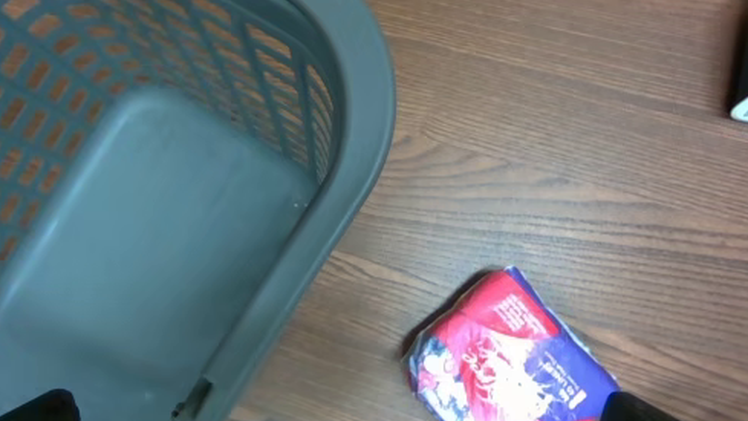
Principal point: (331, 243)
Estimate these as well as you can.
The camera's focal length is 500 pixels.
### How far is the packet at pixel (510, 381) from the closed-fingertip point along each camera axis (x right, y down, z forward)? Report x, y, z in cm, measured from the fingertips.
[13.8, 7.2, 28.2]

